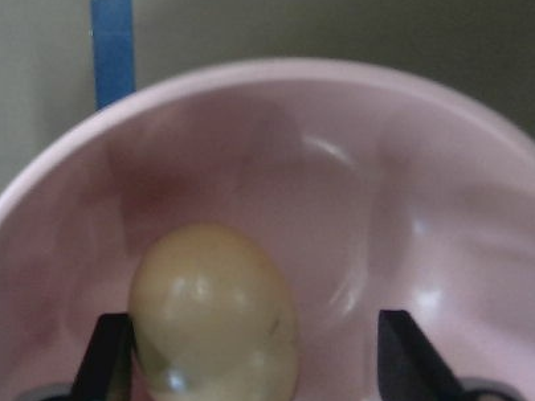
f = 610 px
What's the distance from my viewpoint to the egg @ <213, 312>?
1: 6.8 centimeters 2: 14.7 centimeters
2
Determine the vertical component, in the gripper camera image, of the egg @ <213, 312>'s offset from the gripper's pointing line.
Up by 1.3 centimeters
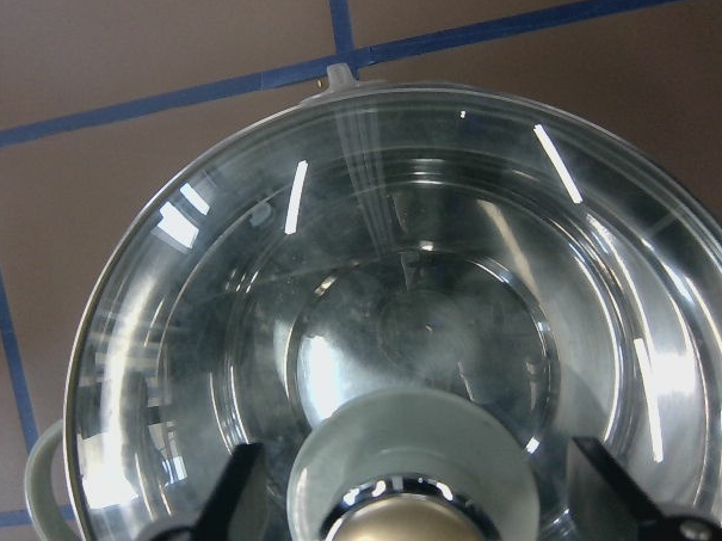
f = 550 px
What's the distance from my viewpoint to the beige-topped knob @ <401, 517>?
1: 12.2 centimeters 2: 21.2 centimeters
1
